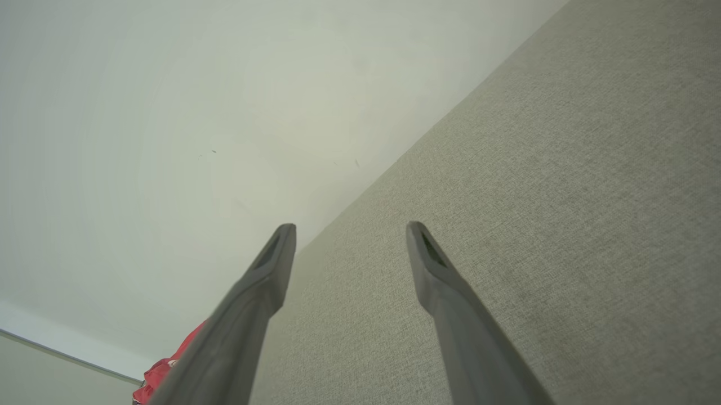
| the spot at pixel 599,80 depth (from camera) | 214 millimeters. |
| the spot at pixel 661,320 observed depth | 118 millimeters. |
| lens-to-spot at pixel 239,386 distance | 62 millimeters. |
| the spot at pixel 141,352 range from camera | 995 millimeters. |
| distance camera to the spot at pixel 459,180 | 273 millimeters. |
